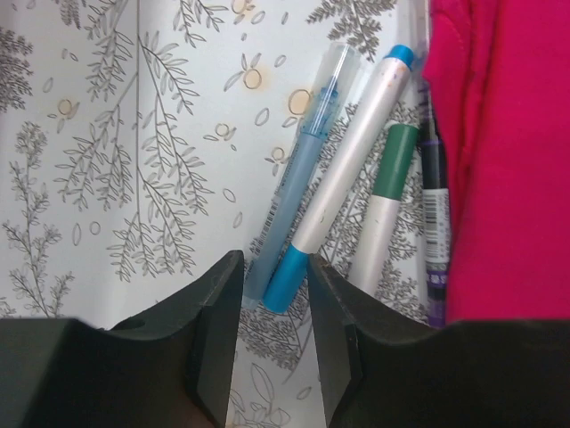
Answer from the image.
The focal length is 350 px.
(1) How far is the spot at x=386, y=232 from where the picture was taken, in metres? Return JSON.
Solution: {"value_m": 0.146}
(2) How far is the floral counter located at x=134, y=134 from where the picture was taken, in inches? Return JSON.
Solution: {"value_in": 6.6}
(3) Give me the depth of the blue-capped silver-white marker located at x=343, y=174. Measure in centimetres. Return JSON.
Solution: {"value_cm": 15.2}
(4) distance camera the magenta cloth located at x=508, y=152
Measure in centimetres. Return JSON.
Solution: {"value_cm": 12.5}
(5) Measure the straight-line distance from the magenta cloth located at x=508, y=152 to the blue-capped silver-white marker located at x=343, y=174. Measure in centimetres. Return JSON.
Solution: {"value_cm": 6.1}
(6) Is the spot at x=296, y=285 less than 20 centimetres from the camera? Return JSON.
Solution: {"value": true}
